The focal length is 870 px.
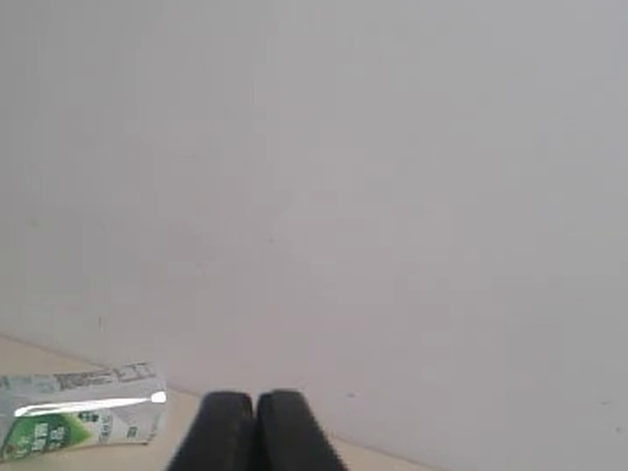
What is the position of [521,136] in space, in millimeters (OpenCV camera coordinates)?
(154, -74, 663)

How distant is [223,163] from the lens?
73.3cm

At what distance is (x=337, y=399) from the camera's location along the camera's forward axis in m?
0.762

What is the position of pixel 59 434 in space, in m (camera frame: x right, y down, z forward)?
(-0.192, 0.150, 0.649)

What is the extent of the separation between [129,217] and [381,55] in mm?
268

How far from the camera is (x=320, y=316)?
0.746 m

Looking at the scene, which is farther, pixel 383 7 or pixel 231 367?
pixel 231 367

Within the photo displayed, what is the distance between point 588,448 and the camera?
715 millimetres

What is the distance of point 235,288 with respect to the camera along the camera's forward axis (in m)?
0.761

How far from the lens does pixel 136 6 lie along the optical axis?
716mm

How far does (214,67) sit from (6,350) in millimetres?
341

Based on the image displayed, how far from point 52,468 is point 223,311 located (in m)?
0.199

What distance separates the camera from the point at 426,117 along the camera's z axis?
677 millimetres

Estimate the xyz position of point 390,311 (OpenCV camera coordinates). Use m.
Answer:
(0.063, 0.063, 0.727)

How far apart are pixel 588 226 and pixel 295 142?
0.766 ft

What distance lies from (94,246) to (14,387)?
181 mm

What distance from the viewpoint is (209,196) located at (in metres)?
0.744

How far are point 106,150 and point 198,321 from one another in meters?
0.174

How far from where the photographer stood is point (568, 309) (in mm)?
689

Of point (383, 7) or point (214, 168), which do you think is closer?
point (383, 7)

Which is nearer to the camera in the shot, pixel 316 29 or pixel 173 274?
pixel 316 29
